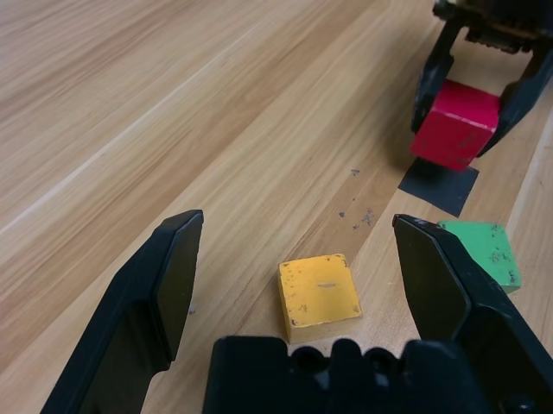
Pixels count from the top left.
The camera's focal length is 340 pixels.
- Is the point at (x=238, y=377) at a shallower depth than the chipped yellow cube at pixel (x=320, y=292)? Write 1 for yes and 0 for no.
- 1
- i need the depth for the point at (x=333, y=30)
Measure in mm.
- Depth: 372 millimetres.
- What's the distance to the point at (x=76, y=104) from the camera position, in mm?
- Depth: 312 millimetres.
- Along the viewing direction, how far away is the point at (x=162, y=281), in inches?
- About 3.1 inches.
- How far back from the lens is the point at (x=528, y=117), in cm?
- The point at (x=528, y=117) sits about 30.0 centimetres away.
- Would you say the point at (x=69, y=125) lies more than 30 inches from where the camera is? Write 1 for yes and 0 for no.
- 0
